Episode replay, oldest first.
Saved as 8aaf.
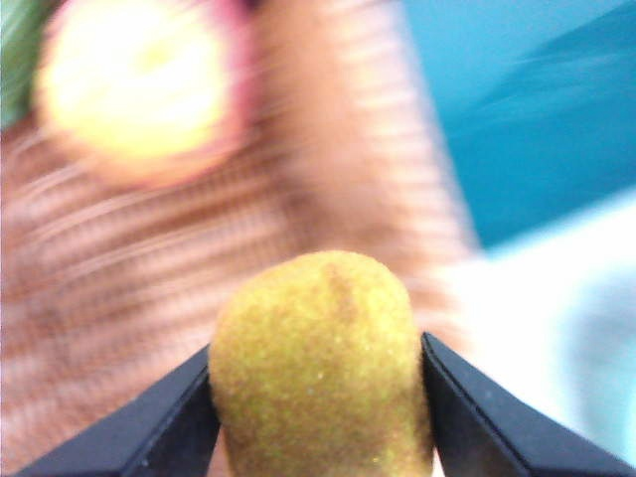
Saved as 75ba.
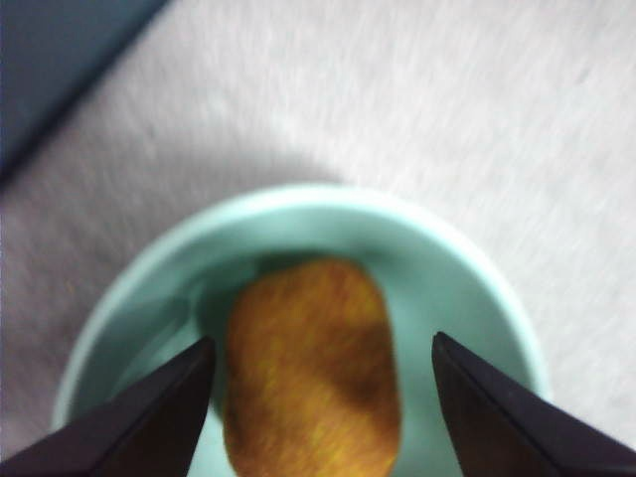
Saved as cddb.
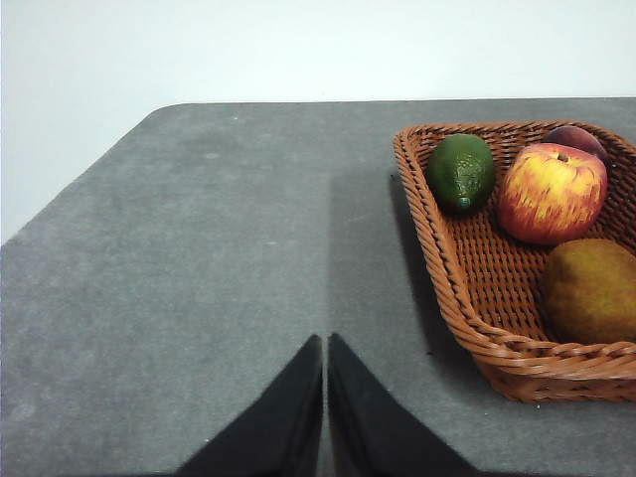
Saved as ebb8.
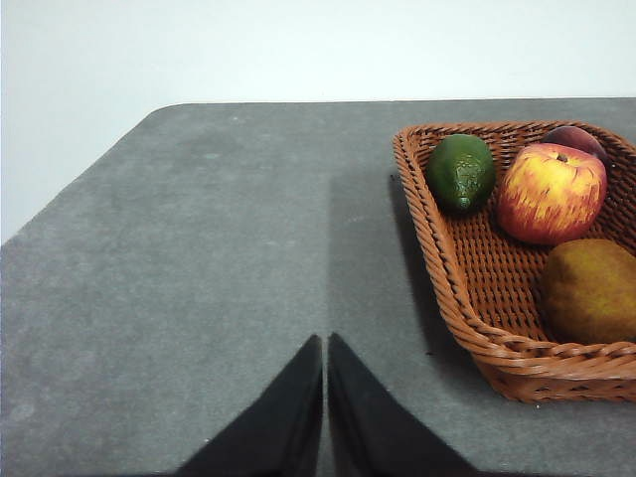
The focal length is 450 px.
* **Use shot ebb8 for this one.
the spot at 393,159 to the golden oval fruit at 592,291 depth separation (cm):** 27.4
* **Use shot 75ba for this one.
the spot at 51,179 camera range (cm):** 15.7
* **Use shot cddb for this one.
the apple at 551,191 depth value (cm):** 30.5
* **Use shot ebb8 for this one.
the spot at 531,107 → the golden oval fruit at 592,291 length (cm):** 49.9
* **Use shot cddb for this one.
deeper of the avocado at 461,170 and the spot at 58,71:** spot at 58,71
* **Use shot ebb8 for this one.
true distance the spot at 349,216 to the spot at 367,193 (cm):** 4.8
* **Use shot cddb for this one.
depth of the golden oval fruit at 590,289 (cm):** 24.3
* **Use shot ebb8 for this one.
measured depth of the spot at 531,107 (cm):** 66.1
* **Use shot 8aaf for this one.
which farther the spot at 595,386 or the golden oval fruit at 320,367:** spot at 595,386
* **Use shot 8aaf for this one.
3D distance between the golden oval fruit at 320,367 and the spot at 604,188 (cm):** 23.0
